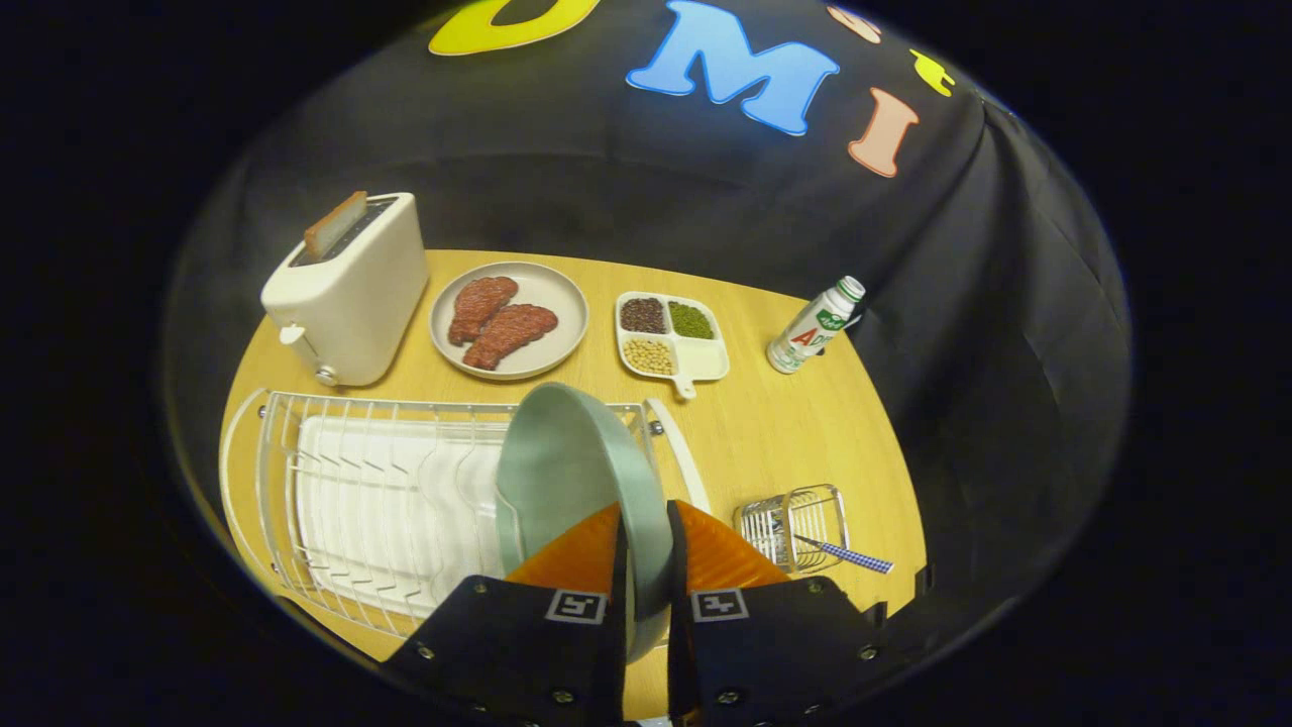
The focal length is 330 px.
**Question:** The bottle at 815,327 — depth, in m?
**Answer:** 0.419 metres

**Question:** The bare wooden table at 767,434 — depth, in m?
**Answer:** 0.420 metres

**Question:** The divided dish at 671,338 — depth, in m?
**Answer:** 0.445 metres

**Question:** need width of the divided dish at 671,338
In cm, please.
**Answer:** 16.1 centimetres

